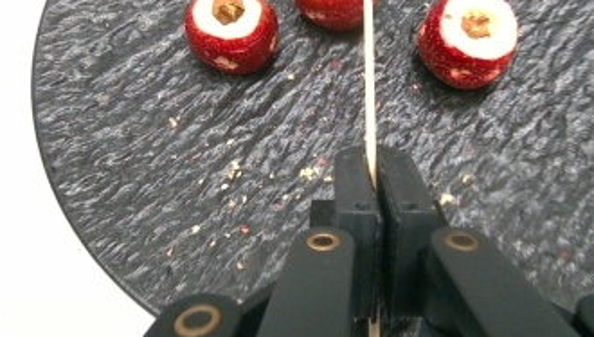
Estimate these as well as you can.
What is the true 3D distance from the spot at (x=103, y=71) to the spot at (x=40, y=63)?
Roughly 18 mm.
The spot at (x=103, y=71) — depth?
Roughly 132 mm.
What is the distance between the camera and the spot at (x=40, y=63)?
Roughly 128 mm.
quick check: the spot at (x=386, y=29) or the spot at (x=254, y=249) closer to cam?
The spot at (x=254, y=249).
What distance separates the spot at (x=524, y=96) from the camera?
Roughly 126 mm.
